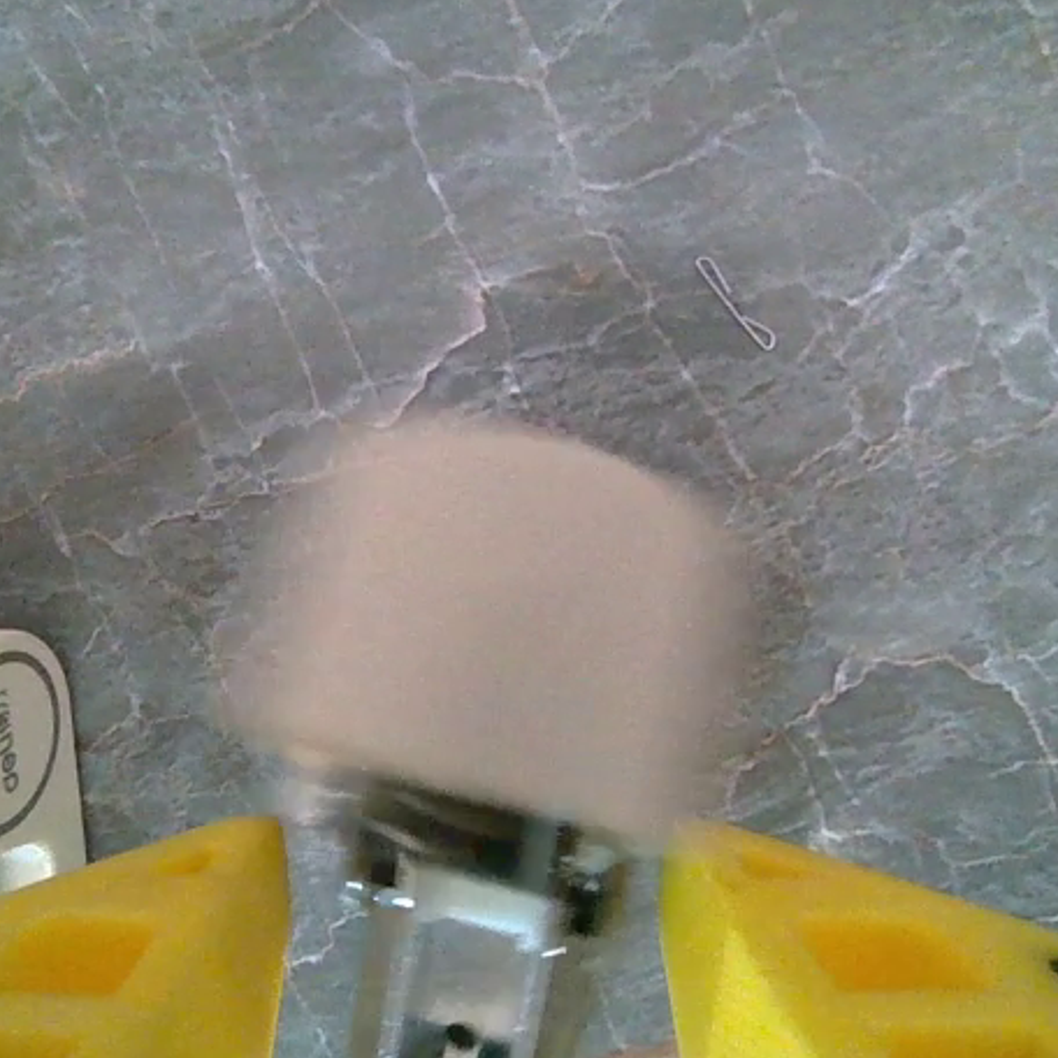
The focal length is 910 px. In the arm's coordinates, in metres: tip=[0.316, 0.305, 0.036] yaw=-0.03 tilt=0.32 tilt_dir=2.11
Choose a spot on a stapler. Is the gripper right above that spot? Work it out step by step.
Stapler: pixel (497, 655)
Going straight down, the gripper lands at: (477, 862)
Offset right in the image ≈ 0.002 m
Offset up in the image ≈ 0.023 m
Image right, in the arm's axes = (cos(yaw), sin(yaw)) = (cos(-0.03), sin(-0.03)) = (1.000, -0.030)
Image up, in the arm's axes = (-sin(yaw), cos(yaw)) = (0.030, 1.000)
Move = offset right · image right + offset up · image up = 0.002 · (1.000, -0.030) + 0.023 · (0.030, 1.000) = (0.003, 0.023) m
Goal = tip + move = (0.316, 0.305) + (0.003, 0.023) = (0.319, 0.328) m
Distance to move = √(0.003² + 0.023²) = 0.023 m
Lined up (within 0.02 m)? 0.023 ≥ 0.02, so no
